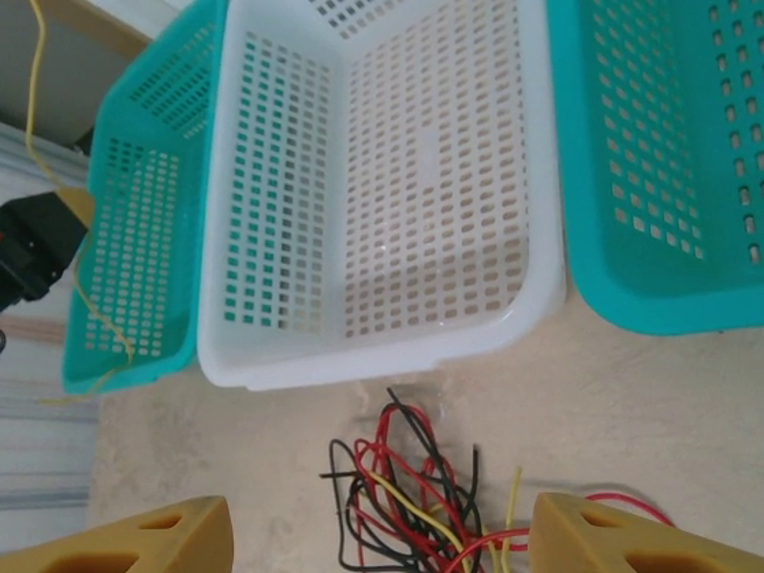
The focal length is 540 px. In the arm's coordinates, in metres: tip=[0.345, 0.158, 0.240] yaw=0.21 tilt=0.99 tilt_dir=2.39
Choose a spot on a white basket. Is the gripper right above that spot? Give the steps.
White basket: at (384, 238)
Spot straight below the gripper: (690, 497)
Gap right in the picture ≈ -0.181 m
Gap up in the picture ≈ 0.187 m
Picture right, in the arm's axes = (cos(yaw), sin(yaw)) = (cos(0.21), sin(0.21)) = (0.978, 0.208)
Picture up, in the arm's axes = (-sin(yaw), cos(yaw)) = (-0.208, 0.978)
Move = gap right × picture right + gap up × picture up = -0.181 × (0.978, 0.208) + 0.187 × (-0.208, 0.978) = (-0.216, 0.145) m
Goal = tip + move = (0.345, 0.158) + (-0.216, 0.145) = (0.129, 0.303) m
Length of the move = √((-0.216)² + 0.145²) = 0.260 m
Lined up (within 0.02 m)? 0.260 ≥ 0.02, so no
